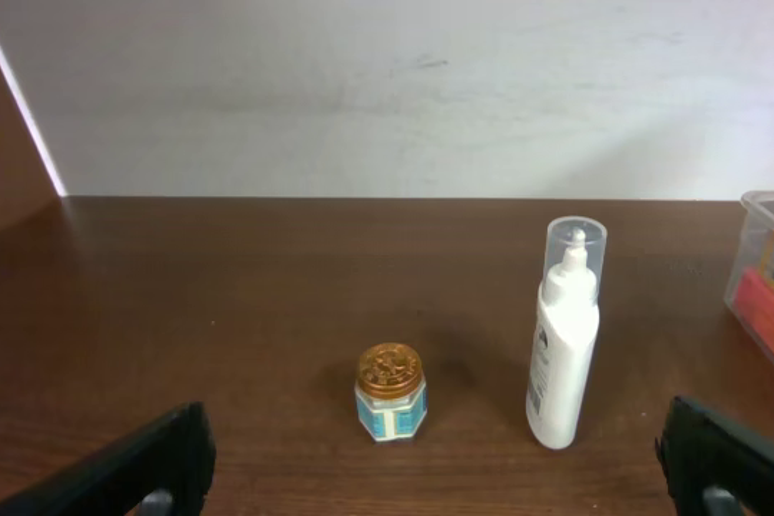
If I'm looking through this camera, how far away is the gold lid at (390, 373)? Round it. ~27cm
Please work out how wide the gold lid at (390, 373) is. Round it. ~4cm
